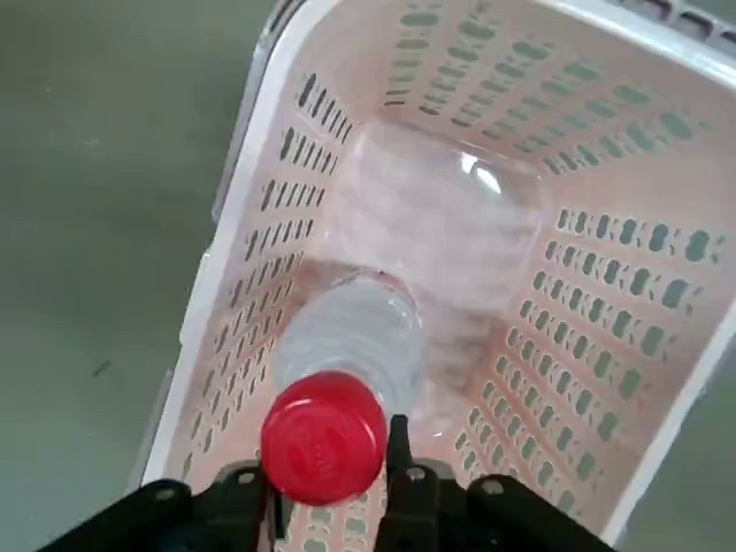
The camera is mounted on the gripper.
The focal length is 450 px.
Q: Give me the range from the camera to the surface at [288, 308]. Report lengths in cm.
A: That's 31.5 cm.
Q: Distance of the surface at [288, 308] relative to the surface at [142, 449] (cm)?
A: Roughly 18.2 cm in a straight line.
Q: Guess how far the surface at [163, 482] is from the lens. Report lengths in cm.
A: Close to 10.8 cm.
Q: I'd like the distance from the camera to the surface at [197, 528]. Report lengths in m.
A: It's 0.086 m away.
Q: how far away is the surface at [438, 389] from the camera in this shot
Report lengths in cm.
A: About 34.2 cm.
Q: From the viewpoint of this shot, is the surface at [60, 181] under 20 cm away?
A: no
